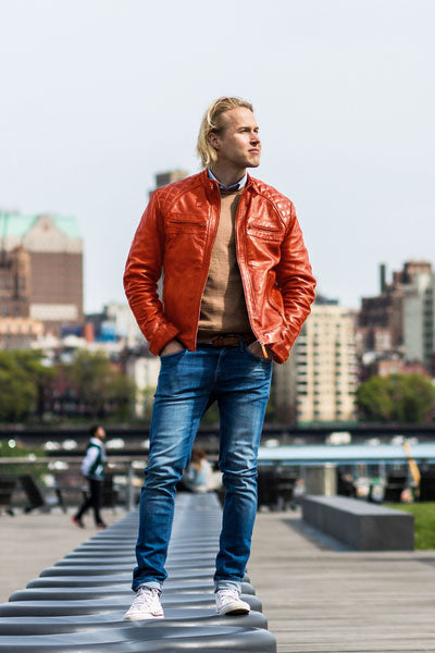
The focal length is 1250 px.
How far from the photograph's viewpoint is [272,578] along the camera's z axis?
10445mm

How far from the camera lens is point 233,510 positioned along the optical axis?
5.13 m

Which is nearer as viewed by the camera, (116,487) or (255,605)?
(255,605)

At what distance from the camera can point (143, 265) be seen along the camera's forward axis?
17.0ft

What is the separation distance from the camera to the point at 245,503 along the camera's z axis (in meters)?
5.12

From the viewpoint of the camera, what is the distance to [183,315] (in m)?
5.01

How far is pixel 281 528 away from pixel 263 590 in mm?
9310

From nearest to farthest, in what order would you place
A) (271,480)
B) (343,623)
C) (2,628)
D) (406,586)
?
(2,628)
(343,623)
(406,586)
(271,480)

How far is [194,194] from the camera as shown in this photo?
5.18m

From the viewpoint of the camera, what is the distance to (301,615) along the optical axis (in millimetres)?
7613

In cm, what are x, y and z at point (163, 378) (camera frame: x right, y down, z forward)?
(-22, 21, 503)

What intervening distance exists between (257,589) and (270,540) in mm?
6450

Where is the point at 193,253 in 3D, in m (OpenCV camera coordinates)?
(-0.10, -0.30, 5.05)

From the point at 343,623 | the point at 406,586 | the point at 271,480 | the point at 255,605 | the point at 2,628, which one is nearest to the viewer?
the point at 2,628

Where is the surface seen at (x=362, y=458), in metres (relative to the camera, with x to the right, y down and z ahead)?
(2.79, 2.54, 24.06)

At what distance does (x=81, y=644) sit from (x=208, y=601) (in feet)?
3.84

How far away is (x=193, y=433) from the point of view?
16.5 ft

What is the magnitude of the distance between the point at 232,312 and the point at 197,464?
1672 cm

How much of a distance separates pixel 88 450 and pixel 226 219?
44.0 feet

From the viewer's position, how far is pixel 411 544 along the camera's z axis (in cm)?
1299

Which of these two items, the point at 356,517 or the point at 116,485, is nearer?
the point at 356,517

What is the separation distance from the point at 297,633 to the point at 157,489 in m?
2.02

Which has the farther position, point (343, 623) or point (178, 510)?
point (178, 510)
